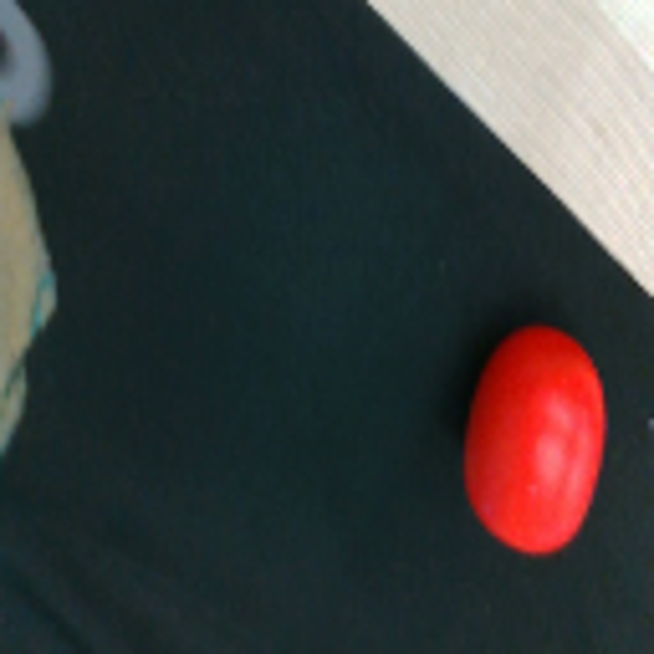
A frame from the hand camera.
> Tell me the distance from the camera to the point at x=503, y=48.
roughly 8.9 in
> Next, the distance between the point at x=493, y=99 and the point at x=523, y=487.
roughly 4.3 in
> Find the depth of the point at x=176, y=401.
roughly 10.5 in
